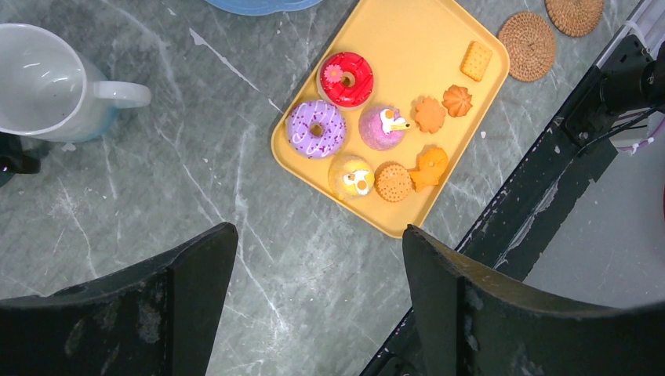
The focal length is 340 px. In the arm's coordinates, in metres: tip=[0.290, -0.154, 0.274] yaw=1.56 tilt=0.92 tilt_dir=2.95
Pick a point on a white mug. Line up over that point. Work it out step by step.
White mug: pixel (61, 102)
Where the gripper would land: (273, 206)
Offset right in the picture ≈ -0.217 m
Offset up in the picture ≈ 0.105 m
Picture right, in the arm's axes = (cos(yaw), sin(yaw)) = (cos(1.56), sin(1.56)) = (0.011, 1.000)
Picture up, in the arm's axes = (-sin(yaw), cos(yaw)) = (-1.000, 0.011)
Move = offset right · picture right + offset up · picture up = -0.217 · (0.011, 1.000) + 0.105 · (-1.000, 0.011) = (-0.107, -0.216) m
Target = tip + move = (0.290, -0.154) + (-0.107, -0.216) = (0.183, -0.370) m
Distance to move = √((-0.107)² + (-0.216)²) = 0.241 m
Lined up before the move (within 0.02 m)? 0.241 ≥ 0.02, so no
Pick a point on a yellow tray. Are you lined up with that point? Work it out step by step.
Yellow tray: pixel (412, 35)
Where the gripper would land: (273, 206)
Offset right in the picture ≈ 0.174 m
Offset up in the picture ≈ 0.224 m
Picture right, in the arm's axes = (cos(yaw), sin(yaw)) = (cos(1.56), sin(1.56)) = (0.011, 1.000)
Picture up, in the arm's axes = (-sin(yaw), cos(yaw)) = (-1.000, 0.011)
Move = offset right · picture right + offset up · picture up = 0.174 · (0.011, 1.000) + 0.224 · (-1.000, 0.011) = (-0.222, 0.176) m
Target = tip + move = (0.290, -0.154) + (-0.222, 0.176) = (0.068, 0.022) m
Distance to move = √((-0.222)² + 0.176²) = 0.283 m
Lined up (within 0.02 m)? 0.283 ≥ 0.02, so no
